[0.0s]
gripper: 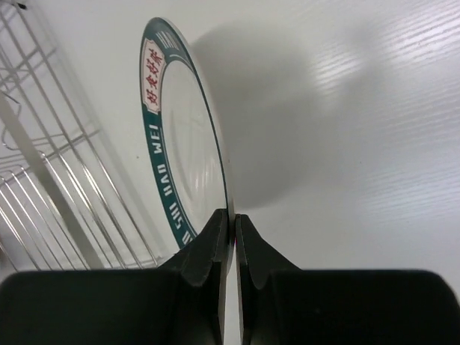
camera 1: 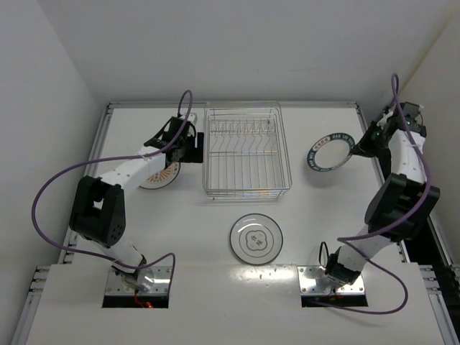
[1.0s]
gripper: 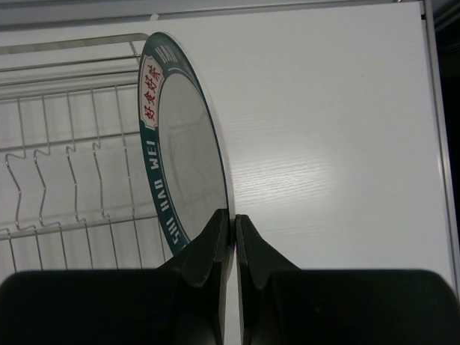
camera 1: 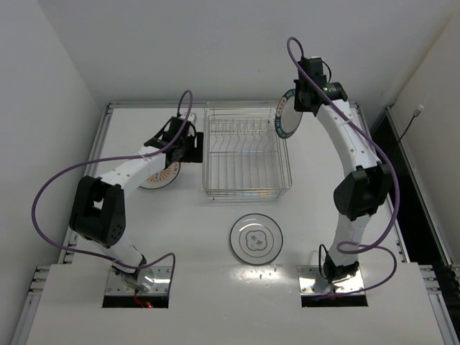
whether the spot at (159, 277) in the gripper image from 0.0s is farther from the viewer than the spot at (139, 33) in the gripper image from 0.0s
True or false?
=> False.
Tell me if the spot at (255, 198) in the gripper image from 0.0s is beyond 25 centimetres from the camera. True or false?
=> True.
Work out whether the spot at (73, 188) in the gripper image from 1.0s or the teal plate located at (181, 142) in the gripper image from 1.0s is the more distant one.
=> The farther one is the spot at (73, 188) in the gripper image from 1.0s.
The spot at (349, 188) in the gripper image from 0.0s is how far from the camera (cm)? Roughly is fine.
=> Roughly 27 centimetres.
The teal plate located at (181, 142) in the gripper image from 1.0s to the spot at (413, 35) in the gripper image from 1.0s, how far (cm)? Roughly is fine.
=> Approximately 42 centimetres.
